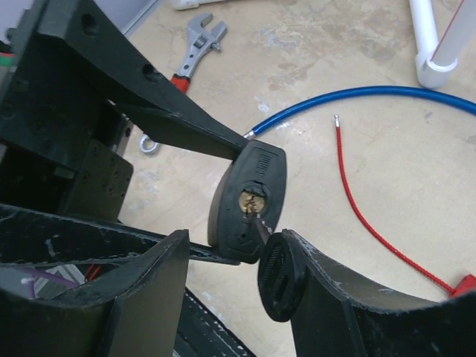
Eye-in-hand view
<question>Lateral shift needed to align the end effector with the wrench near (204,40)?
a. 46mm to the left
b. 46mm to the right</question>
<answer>a</answer>
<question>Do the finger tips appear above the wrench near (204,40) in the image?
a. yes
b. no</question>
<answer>b</answer>
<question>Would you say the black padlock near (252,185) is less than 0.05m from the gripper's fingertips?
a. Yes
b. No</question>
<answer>a</answer>
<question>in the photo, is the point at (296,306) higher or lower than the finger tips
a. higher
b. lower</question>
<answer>b</answer>
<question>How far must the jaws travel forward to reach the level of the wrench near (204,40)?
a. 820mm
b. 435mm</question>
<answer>b</answer>
